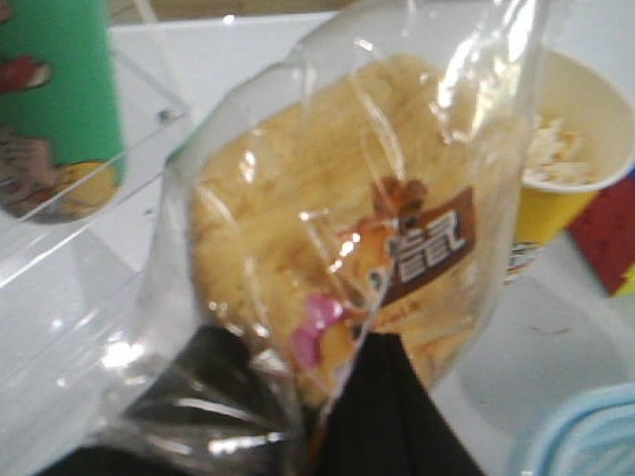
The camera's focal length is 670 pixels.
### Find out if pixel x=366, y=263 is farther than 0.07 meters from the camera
Yes.

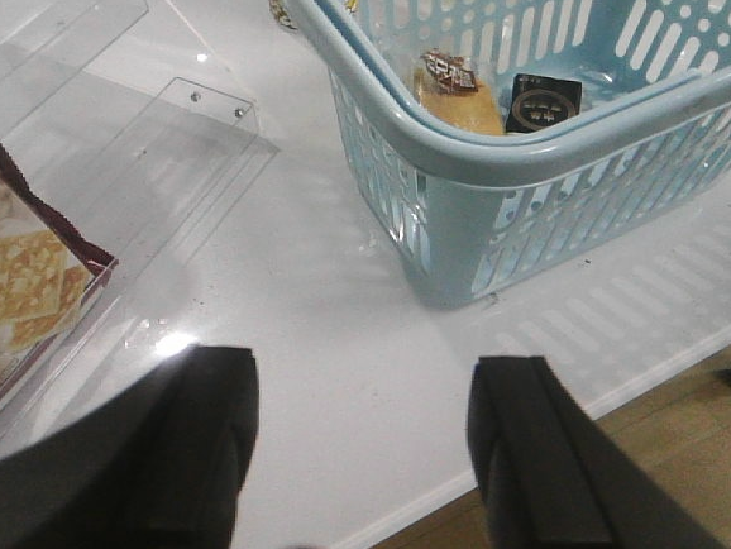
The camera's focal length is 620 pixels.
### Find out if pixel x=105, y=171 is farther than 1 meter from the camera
No.

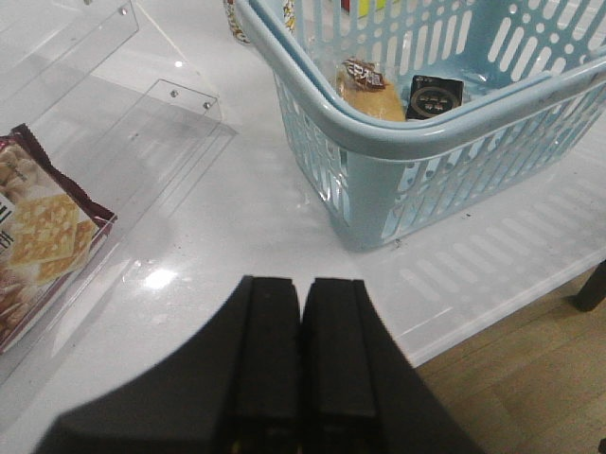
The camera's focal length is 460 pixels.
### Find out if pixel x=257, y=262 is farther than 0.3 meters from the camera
Yes.

